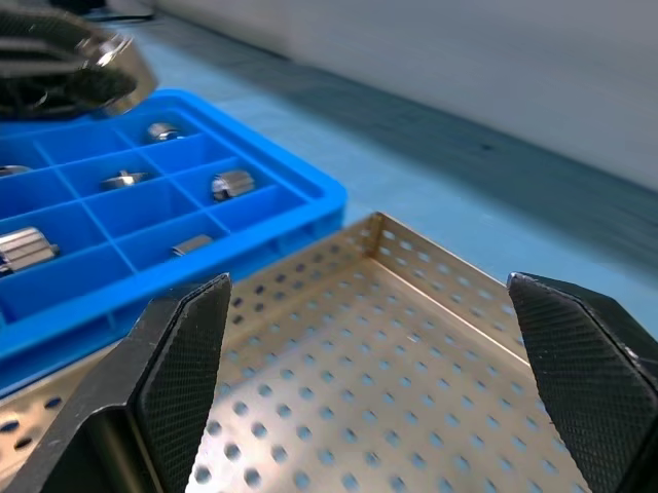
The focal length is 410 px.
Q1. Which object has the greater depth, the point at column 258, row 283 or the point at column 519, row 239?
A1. point at column 519, row 239

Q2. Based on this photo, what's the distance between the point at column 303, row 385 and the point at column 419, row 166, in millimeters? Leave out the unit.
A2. 268

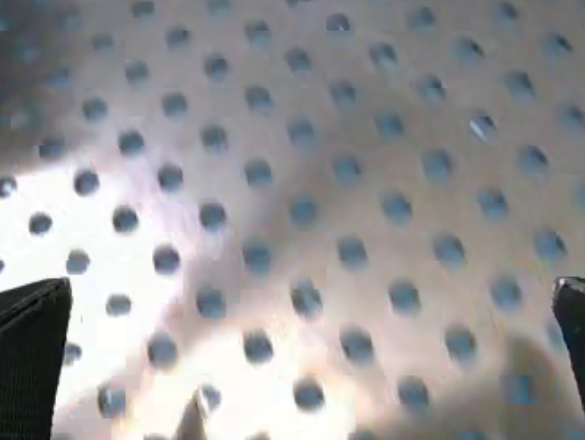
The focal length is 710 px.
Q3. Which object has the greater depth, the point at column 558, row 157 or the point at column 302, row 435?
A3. point at column 558, row 157

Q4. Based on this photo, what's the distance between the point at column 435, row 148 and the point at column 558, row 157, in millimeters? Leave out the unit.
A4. 27

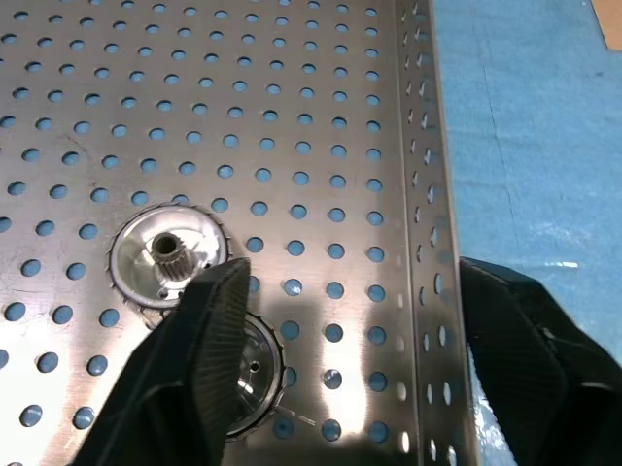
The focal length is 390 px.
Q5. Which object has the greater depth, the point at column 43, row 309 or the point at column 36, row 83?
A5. point at column 36, row 83

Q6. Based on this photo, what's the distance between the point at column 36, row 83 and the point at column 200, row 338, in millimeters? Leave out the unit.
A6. 160

